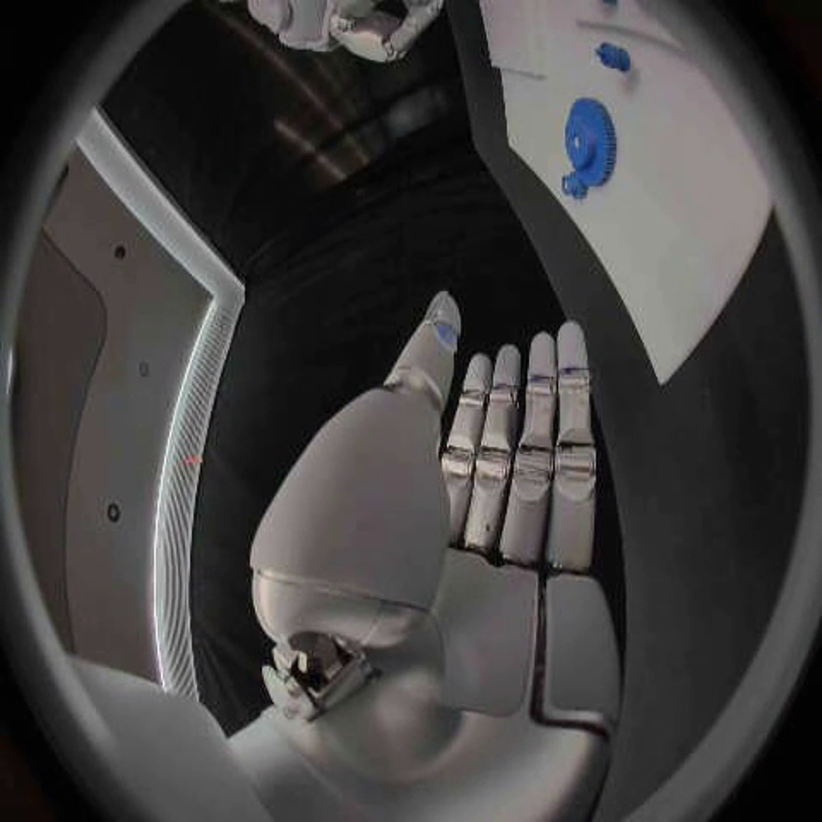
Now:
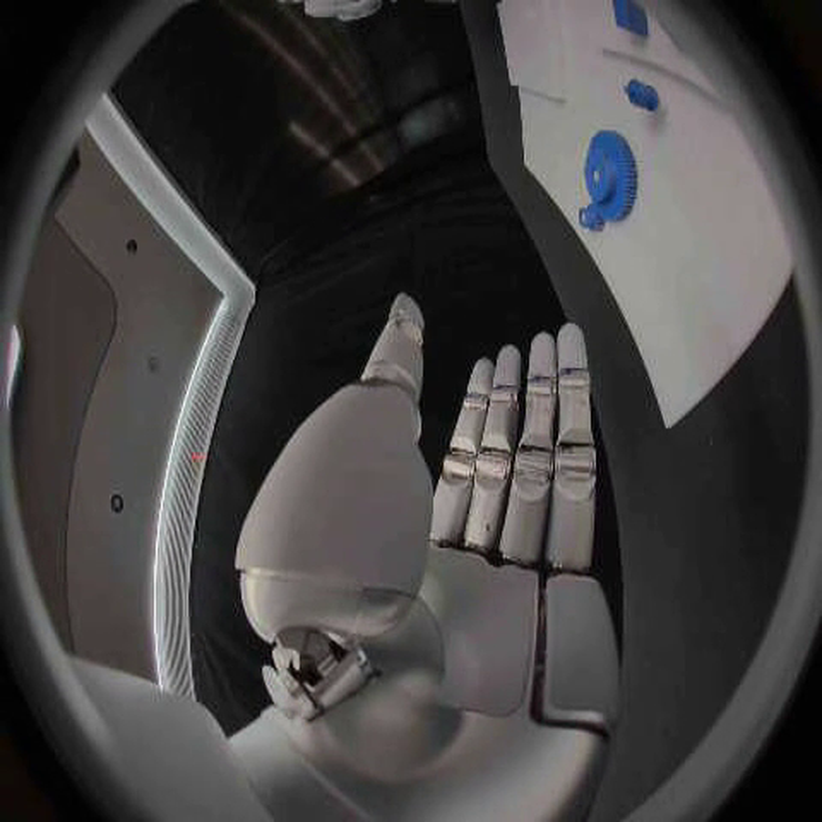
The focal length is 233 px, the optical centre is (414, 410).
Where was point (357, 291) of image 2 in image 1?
[346, 284]
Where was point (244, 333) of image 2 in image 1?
[234, 333]
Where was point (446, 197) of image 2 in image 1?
[433, 187]
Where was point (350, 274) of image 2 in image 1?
[339, 268]
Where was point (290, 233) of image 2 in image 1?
[278, 231]
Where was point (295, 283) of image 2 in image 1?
[284, 280]
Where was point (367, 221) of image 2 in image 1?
[355, 215]
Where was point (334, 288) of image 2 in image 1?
[324, 282]
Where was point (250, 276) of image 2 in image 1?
[239, 276]
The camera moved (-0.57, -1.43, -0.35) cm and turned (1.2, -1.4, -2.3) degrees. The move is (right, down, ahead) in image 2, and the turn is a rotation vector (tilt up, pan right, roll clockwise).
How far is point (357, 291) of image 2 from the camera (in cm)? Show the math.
Match in image 1: (346, 284)
Lens distortion: too large to triangulate
Depth ≈ 100.6 cm
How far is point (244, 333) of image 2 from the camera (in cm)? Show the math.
Match in image 1: (234, 333)
Lens distortion: too large to triangulate
Depth ≈ 148.5 cm
